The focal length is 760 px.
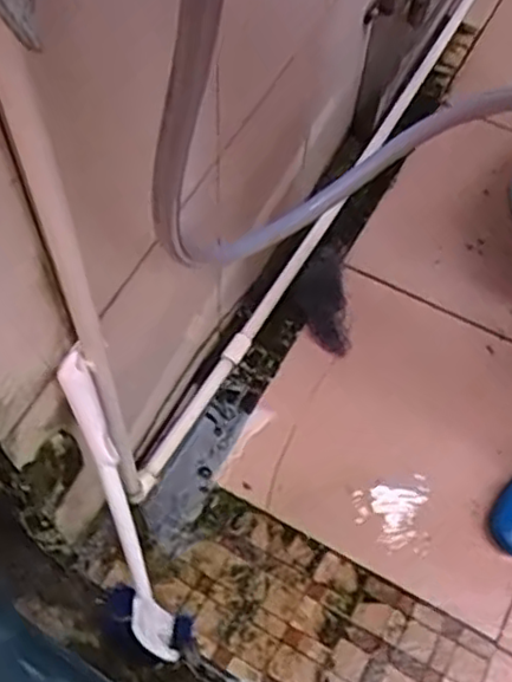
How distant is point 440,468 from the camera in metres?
1.011

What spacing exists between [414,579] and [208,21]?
78.9cm

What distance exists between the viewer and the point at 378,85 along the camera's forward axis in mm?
1231

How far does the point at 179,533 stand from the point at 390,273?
50.0 cm

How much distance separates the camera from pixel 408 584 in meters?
0.937

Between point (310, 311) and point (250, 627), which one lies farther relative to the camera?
point (310, 311)

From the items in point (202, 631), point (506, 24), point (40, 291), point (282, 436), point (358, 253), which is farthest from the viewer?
point (506, 24)

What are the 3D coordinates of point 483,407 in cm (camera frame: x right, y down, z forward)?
(31.0, 9.1, 104.5)

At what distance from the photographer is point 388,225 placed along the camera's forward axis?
118.5 cm

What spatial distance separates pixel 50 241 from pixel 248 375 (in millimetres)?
558

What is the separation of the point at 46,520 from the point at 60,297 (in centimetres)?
32.3

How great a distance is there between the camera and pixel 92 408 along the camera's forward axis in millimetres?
656

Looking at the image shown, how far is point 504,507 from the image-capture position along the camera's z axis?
0.977m

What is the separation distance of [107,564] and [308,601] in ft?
0.830

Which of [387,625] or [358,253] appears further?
[358,253]

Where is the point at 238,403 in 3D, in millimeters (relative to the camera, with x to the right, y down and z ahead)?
(-25, 86, 1033)

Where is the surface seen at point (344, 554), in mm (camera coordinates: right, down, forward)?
(111, 270, 956)

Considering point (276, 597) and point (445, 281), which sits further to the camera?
point (445, 281)

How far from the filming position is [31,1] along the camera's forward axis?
266mm

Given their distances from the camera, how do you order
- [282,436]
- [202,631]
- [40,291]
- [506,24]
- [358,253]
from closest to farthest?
[40,291] < [202,631] < [282,436] < [358,253] < [506,24]

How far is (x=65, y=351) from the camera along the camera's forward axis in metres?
0.632

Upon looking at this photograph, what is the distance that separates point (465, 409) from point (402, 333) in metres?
0.138

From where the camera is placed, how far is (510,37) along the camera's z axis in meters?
1.400
